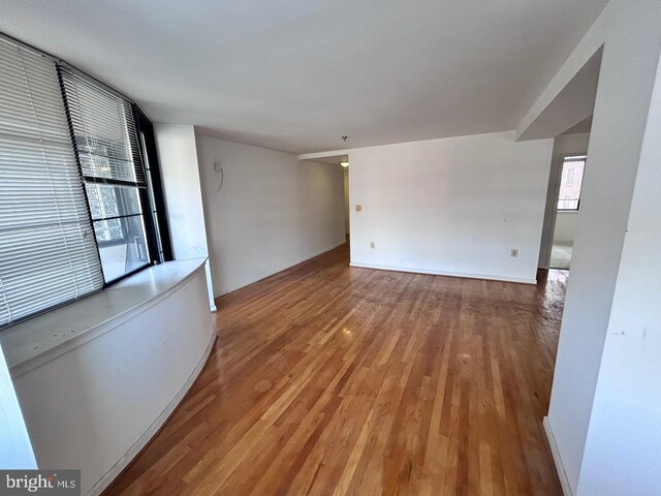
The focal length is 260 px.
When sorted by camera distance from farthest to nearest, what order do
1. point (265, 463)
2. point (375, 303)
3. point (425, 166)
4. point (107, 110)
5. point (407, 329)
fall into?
point (425, 166), point (375, 303), point (407, 329), point (107, 110), point (265, 463)

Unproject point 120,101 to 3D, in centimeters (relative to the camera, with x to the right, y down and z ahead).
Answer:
(-178, -124, 221)

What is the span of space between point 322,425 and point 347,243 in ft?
20.2

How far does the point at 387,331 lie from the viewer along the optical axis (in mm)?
2777

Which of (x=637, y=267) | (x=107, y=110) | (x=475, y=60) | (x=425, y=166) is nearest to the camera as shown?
(x=637, y=267)

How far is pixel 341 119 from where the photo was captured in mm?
2984

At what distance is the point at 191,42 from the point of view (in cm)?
145

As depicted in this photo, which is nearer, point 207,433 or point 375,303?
point 207,433

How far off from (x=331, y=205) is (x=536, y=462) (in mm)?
5986

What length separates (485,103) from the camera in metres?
2.58

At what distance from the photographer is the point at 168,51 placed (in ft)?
4.98

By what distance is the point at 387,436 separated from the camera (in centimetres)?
156

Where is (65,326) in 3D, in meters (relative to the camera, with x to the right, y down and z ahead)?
(-1.30, 0.38, 1.28)

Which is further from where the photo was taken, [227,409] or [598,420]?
[227,409]

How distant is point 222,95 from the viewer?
2.20 meters

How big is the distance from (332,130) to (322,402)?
10.2 ft

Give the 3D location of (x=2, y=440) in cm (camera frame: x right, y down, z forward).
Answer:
(-91, 53, 73)

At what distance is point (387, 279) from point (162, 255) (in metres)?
3.30

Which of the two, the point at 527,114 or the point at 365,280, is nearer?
the point at 527,114

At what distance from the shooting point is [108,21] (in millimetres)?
1252

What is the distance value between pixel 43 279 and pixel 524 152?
17.0 feet

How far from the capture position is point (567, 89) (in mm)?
1839

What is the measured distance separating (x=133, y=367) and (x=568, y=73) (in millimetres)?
3250
